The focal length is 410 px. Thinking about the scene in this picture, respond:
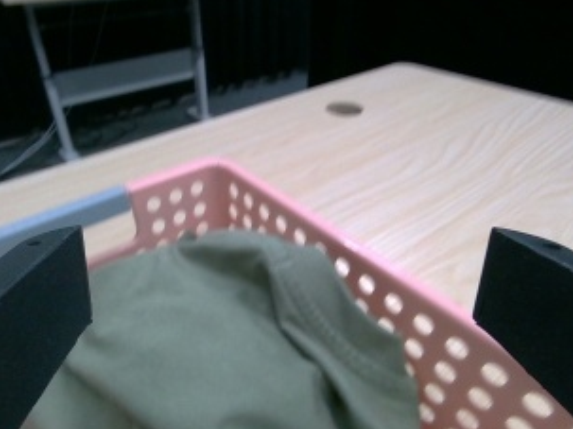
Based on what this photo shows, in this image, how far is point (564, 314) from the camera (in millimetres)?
78

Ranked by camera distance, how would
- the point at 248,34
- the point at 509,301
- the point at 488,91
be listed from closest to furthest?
1. the point at 509,301
2. the point at 488,91
3. the point at 248,34

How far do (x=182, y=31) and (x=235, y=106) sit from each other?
526 millimetres

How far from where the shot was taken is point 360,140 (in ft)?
1.594

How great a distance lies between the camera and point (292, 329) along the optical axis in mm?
187

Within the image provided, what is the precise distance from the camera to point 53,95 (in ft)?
5.540

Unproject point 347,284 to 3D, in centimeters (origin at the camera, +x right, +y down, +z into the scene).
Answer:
(2.9, 3.5, 20.8)

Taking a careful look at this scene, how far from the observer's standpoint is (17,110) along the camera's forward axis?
1956 mm

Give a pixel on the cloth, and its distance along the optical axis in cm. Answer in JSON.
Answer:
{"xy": [243, 356], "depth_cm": 16.5}

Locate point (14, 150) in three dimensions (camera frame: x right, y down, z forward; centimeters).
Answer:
(-138.2, -32.7, 194.7)

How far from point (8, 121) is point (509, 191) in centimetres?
228.7

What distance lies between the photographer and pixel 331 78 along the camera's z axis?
180.0 centimetres

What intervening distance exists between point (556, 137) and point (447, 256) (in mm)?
292

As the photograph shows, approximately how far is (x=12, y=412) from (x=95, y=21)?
2.202 meters

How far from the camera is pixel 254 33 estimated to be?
2567 millimetres

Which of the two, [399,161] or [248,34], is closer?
[399,161]

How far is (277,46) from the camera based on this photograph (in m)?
2.733

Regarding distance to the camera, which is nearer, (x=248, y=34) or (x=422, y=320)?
(x=422, y=320)
